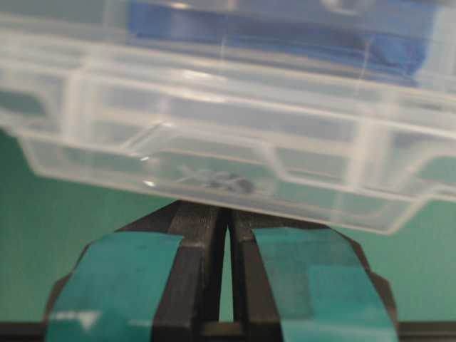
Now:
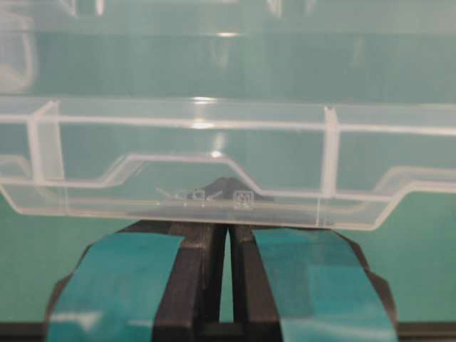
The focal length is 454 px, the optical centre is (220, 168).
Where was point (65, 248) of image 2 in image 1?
[434, 267]
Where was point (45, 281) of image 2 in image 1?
[399, 298]
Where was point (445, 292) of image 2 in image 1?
out of view
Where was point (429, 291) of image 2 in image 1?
out of view
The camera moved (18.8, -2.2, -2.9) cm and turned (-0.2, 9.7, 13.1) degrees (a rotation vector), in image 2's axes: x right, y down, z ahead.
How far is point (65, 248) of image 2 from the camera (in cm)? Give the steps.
Match in image 1: (434, 267)
Lens distortion: small
With the camera's turn undone = (434, 267) rotated by (0.2, -9.7, -13.1) degrees = (362, 220)
Disparity in x = 362 − 65 = 297 px
Pixels from centre = 362 − 220 = 142 px
Depth = (focal length × move right − pixels from centre × move ahead) ÷ disparity = (454 × 18.8 − 142 × (-2.9)) ÷ 297 = (8535.2 − (-411.8)) ÷ 297 = 8947 ÷ 297 = 30.1 cm
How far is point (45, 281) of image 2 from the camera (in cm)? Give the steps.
Match in image 1: (399, 298)
Lens distortion: small
With the camera's turn undone = (399, 298) rotated by (0.2, -9.7, -13.1) degrees = (338, 256)
Disparity in x = 338 − 45 = 293 px
Pixels from centre = 338 − 220 = 118 px
Depth = (focal length × move right − pixels from centre × move ahead) ÷ disparity = (454 × 18.8 − 118 × (-2.9)) ÷ 293 = (8535.2 − (-342.2)) ÷ 293 = 8877.4 ÷ 293 = 30.3 cm
